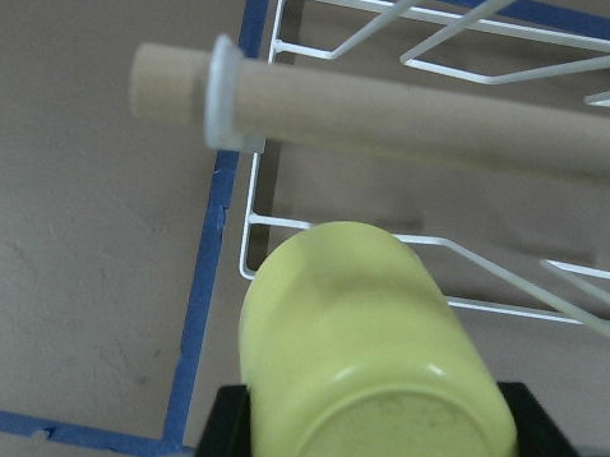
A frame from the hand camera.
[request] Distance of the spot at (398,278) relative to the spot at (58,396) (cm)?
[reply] 20.3
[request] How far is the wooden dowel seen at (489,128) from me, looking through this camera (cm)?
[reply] 10.0
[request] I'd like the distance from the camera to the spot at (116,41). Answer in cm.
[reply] 26.9
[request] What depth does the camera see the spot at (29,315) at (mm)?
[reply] 282
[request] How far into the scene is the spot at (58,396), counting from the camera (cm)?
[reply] 28.7
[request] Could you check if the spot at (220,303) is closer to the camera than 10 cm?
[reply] No.
